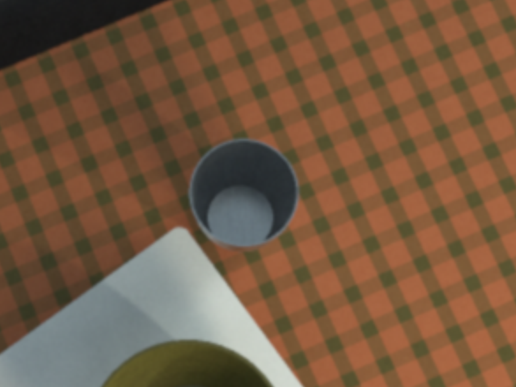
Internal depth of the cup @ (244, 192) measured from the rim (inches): 5
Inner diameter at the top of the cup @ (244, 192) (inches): 4
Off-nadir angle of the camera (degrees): 11
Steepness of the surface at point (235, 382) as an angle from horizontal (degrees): 55
